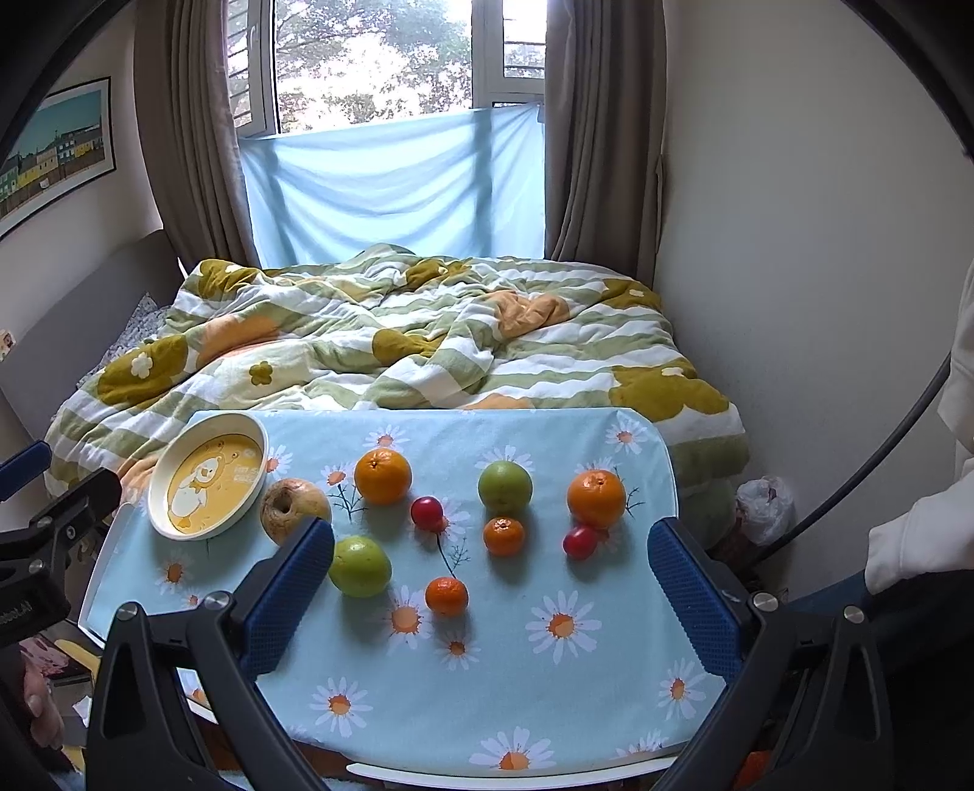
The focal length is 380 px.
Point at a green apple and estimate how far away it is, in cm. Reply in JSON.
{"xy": [505, 482], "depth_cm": 33.7}
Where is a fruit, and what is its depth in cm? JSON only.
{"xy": [383, 476], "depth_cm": 34.3}
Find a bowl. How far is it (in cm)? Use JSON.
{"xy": [204, 482], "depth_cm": 37.0}
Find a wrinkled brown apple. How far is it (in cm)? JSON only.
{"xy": [289, 501], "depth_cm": 30.1}
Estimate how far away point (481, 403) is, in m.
0.706
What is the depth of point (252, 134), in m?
1.013
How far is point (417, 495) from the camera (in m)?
0.377
